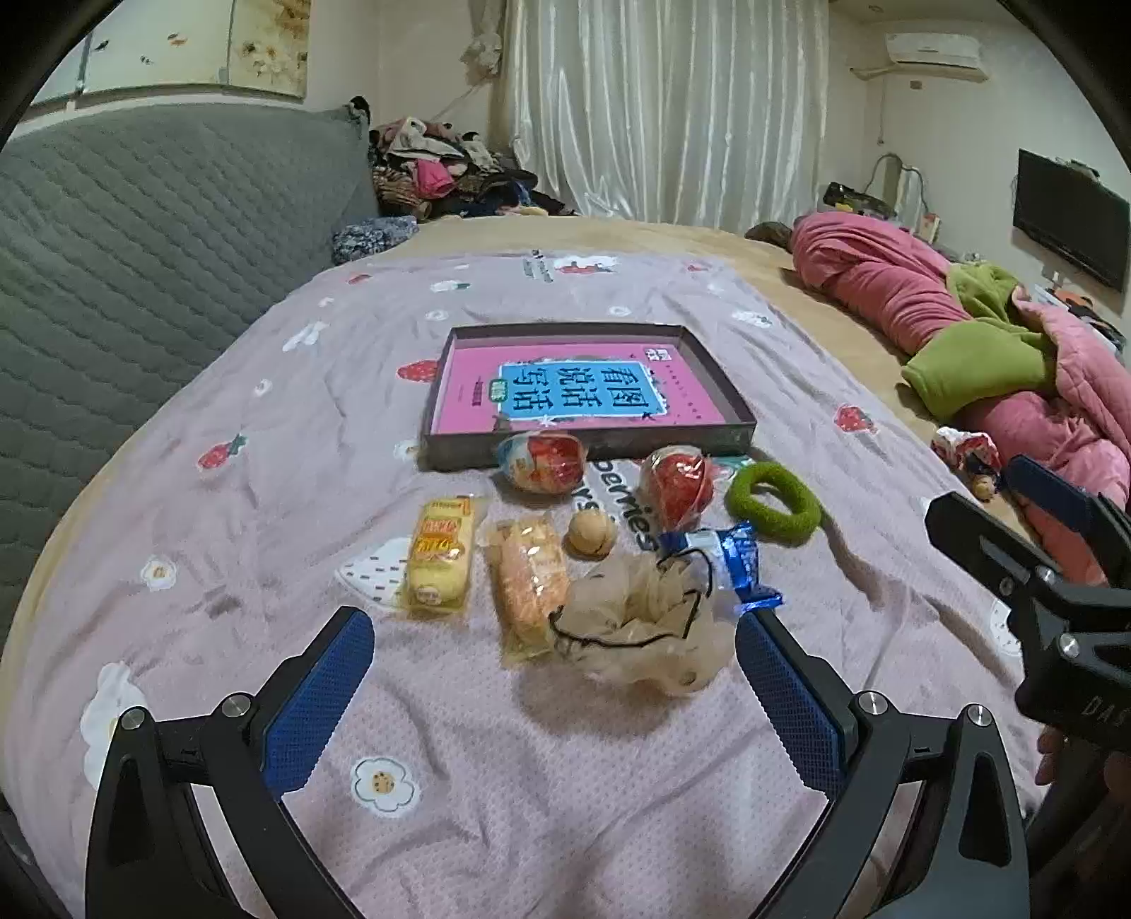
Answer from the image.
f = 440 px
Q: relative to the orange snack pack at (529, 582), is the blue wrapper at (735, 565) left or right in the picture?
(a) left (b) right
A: b
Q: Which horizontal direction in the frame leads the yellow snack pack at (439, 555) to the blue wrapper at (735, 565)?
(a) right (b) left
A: a
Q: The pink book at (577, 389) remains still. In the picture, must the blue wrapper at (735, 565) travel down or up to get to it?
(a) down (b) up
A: b
